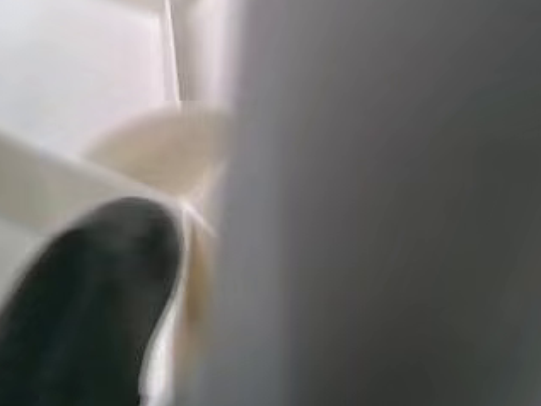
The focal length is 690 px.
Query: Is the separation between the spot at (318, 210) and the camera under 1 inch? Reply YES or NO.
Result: NO
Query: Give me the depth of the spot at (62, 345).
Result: 2.5 inches
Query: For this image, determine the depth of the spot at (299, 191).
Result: 2.4 inches
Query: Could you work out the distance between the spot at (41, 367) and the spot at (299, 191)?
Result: 1.1 inches
